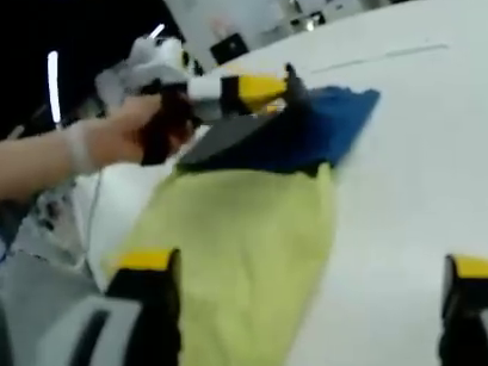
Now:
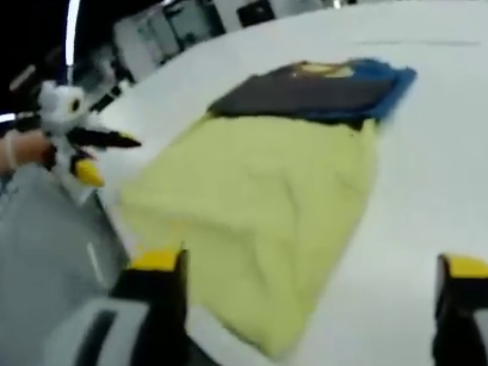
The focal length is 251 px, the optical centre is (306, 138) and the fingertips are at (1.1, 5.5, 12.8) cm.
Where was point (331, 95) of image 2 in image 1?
[286, 140]
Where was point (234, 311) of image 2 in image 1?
out of view
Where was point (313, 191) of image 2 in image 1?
[269, 255]
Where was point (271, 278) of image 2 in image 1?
[232, 353]
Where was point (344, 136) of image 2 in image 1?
[300, 185]
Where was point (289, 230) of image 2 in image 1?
[247, 301]
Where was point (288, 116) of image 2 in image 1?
[247, 168]
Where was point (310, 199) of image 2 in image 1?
[266, 265]
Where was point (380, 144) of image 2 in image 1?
[338, 189]
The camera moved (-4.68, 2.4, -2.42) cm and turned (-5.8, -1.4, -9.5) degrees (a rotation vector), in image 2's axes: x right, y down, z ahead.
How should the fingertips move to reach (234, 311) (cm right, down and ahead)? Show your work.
Match in image 1: out of view, so can't triangulate
Estimated depth ~ 14.6 cm
Right of the camera ~ -5.3 cm
Down from the camera ~ 12.7 cm
From the fingertips = (right, down, depth) - fingertips = (-5.3, 12.7, 14.6) - (1.1, 5.5, 12.8) = (-6.4, 7.2, 1.8) cm
Is that point where the fingertips would close? no
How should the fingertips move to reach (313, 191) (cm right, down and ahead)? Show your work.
Match in image 1: (269, 255)
Lens distortion: too large to triangulate
Estimated depth ~ 22.4 cm
Right of the camera = (x - centre x) * depth / focal length = (313 - 306) * 22.4 / 251 = 0.6 cm
Down from the camera = (y - centre y) * depth / focal length = (191 - 138) * 22.4 / 251 = 4.7 cm
From the fingertips = (right, down, depth) - fingertips = (0.6, 4.7, 22.4) - (1.1, 5.5, 12.8) = (-0.5, -0.8, 9.6) cm
Is that point where the fingertips would close? no
